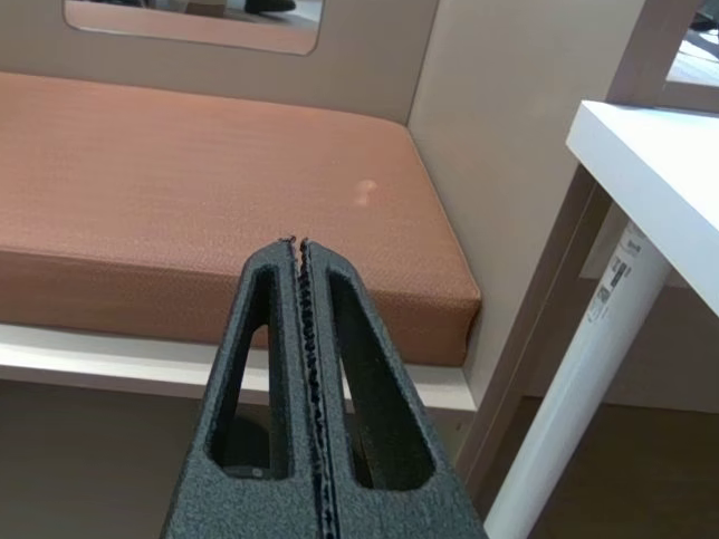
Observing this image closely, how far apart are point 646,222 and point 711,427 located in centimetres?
114.7

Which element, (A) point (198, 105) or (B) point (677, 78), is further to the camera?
(A) point (198, 105)

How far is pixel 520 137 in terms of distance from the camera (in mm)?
671

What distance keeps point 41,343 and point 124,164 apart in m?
0.23

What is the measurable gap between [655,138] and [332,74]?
596 millimetres

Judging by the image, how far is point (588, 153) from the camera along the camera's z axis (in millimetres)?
523

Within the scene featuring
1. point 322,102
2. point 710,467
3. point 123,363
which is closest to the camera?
point 123,363

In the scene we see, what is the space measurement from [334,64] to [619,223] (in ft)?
1.76

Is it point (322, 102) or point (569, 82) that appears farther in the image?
point (322, 102)

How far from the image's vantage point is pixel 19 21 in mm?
901

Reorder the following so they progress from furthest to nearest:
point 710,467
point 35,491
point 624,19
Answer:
point 710,467 → point 35,491 → point 624,19

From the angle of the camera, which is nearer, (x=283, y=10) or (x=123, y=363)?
(x=123, y=363)

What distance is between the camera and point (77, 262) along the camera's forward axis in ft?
2.02

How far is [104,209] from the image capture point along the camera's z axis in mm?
680

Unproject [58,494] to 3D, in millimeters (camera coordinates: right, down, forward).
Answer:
(-402, 304, 896)

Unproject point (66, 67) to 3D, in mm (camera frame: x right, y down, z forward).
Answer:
(-402, -280, 943)

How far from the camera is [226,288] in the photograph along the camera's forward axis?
65.1 centimetres

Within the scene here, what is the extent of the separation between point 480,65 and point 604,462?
0.79 m

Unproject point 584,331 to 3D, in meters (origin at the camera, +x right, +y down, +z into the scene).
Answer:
(0.165, 0.048, 0.577)

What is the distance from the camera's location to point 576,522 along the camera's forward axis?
1.16m

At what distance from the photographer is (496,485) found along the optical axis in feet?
2.46

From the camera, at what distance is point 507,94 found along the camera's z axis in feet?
2.34

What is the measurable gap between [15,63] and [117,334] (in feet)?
1.64
